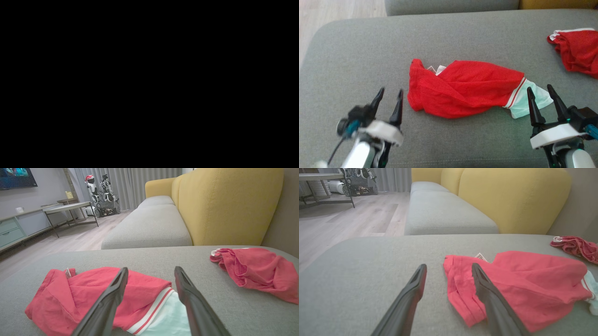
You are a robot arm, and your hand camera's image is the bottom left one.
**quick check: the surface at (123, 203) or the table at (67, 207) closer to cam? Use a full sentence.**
Of the two, the surface at (123, 203) and the table at (67, 207), the one nearest the camera is the table at (67, 207).

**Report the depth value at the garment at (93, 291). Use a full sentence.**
The camera sees the garment at (93, 291) at a depth of 23 cm.

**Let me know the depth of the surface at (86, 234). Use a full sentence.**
The distance from the camera to the surface at (86, 234) is 201 cm.

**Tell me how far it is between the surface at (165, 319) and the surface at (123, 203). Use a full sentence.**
The straight-line distance between the surface at (165, 319) and the surface at (123, 203) is 405 cm.

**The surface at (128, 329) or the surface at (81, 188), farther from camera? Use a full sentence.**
From the camera's viewpoint, the farther of the surface at (128, 329) and the surface at (81, 188) is the surface at (81, 188).

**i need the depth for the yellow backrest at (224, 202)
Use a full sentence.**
From the viewpoint of this photo, the yellow backrest at (224, 202) is 47 cm away.

